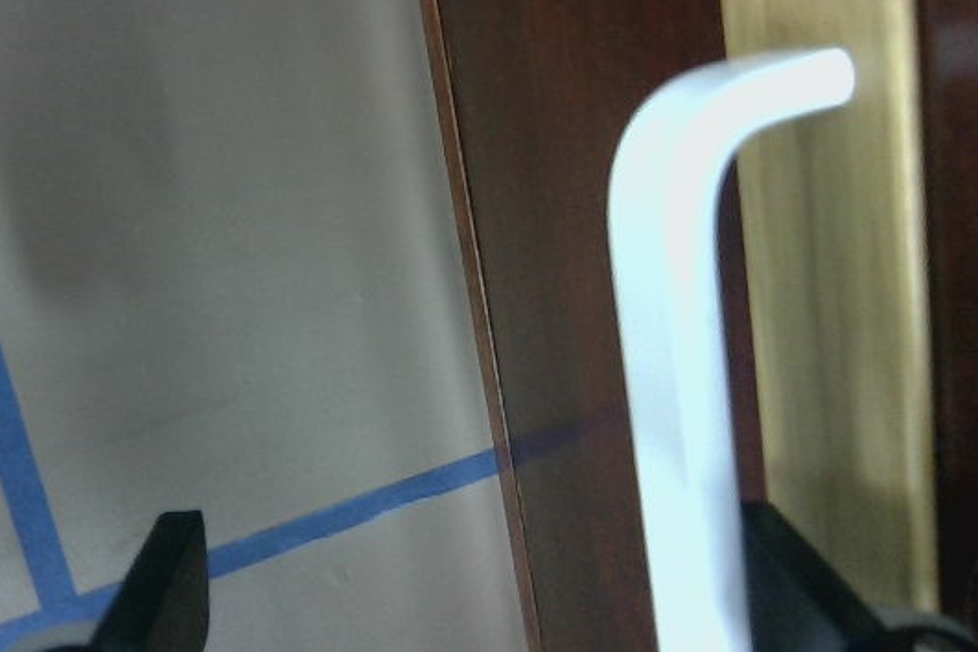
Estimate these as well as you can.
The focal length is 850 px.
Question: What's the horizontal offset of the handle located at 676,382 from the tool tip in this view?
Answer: 25 mm right

